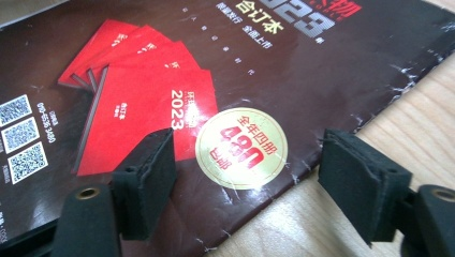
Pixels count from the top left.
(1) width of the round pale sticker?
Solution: The width across the round pale sticker works out to 4.3 cm.
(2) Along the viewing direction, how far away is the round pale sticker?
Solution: The round pale sticker sits 11.0 cm from the camera.
